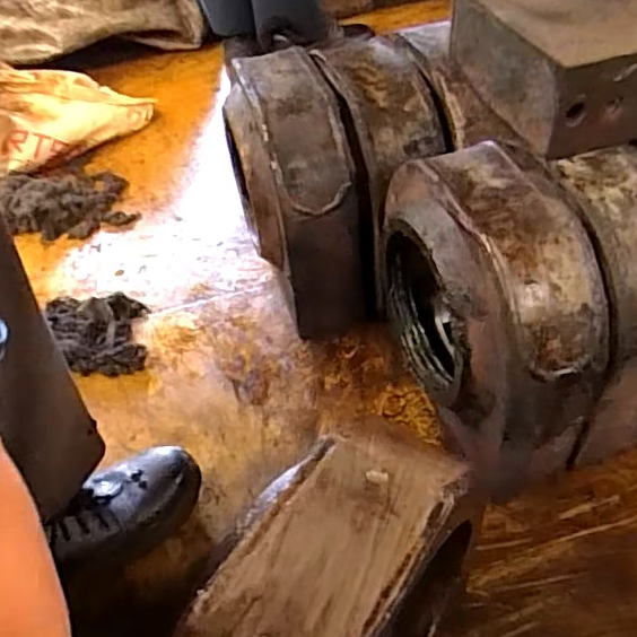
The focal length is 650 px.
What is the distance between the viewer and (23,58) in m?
1.376

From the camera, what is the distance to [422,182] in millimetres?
631

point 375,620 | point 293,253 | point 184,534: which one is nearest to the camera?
point 375,620

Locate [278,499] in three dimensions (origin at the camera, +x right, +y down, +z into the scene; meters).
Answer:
(-0.024, 0.108, 0.389)

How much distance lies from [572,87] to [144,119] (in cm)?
96.3

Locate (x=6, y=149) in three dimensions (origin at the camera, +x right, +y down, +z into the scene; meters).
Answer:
(-0.556, -0.301, 1.163)

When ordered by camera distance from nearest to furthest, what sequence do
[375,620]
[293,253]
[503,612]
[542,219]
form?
[375,620] → [542,219] → [503,612] → [293,253]

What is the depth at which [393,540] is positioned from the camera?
0.364 m

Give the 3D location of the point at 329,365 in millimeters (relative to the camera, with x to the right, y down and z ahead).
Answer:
(14, 61, 855)

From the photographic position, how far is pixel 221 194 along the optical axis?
115.3cm

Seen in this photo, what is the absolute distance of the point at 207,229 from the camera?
42.52 inches

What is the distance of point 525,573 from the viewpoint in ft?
2.134

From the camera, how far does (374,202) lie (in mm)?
771

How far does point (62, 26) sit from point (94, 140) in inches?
11.67

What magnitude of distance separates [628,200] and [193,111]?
1.012 metres

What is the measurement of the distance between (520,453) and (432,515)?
31.5cm

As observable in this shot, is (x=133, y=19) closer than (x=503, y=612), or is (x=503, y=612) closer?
(x=503, y=612)

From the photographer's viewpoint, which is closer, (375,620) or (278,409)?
(375,620)

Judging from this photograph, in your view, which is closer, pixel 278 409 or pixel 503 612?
pixel 503 612

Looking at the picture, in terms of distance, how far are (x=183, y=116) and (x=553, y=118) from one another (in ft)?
3.123

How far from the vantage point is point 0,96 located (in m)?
1.203

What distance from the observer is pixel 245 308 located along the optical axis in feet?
3.114

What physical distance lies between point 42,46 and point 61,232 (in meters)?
0.520
